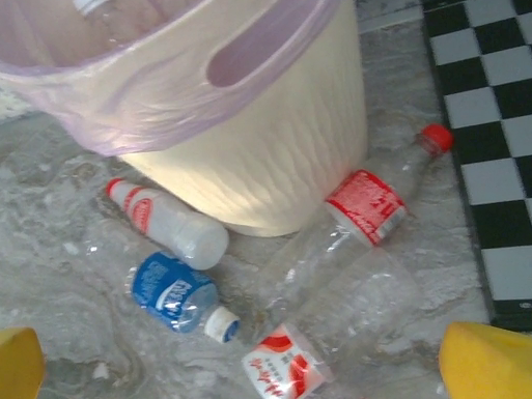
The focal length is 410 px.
If you stuck a marker halfway between the red-label bottle @ (376, 198) and the white-and-red bottle @ (164, 229), which side of the marker would the red-label bottle @ (376, 198) be on, right or left?
Answer: right
Which way, left or right, should a helper shove the blue-label bottle @ (169, 290), as seen by the camera, so the gap between it and the gripper shrinks?
Answer: right
Measuring sideways from the blue-label bottle @ (169, 290), which edge of the frame, right or left, could a ruler reach only in the longest distance?
Answer: right
Imagine wiping the image blank with a sideways stroke beginning at the right border. Does the white-and-red bottle @ (164, 229) vanish ahead of the centre point?
Answer: no
To move the chequered board @ (516, 150) closer to the middle of the picture, which way would it have to go, left or right?
Answer: left
